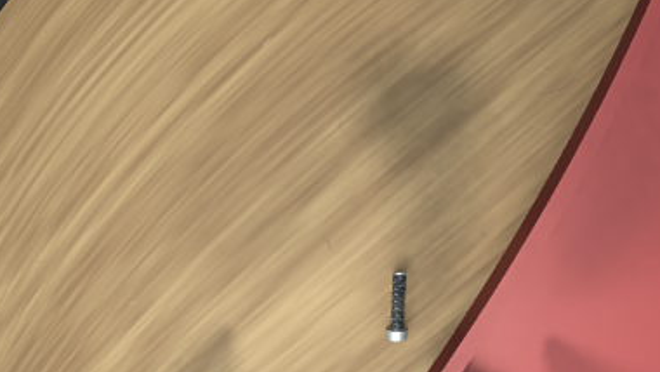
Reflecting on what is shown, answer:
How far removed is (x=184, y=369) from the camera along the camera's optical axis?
163 millimetres

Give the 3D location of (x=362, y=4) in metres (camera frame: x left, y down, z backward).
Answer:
(-0.010, -0.065, -0.152)

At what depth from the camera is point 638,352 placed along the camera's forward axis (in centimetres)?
13.5

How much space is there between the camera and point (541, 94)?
0.14 metres

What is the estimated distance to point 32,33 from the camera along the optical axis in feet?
0.57

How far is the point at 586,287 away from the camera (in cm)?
13.9

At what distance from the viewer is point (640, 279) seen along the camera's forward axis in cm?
13.6

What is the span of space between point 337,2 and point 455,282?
0.351 feet

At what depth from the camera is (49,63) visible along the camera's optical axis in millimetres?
171

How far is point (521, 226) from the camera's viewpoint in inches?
5.62

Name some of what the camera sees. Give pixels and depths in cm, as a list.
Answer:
- bolt (398, 308): 14.5 cm

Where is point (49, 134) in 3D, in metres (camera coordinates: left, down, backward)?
(0.122, -0.025, -0.171)
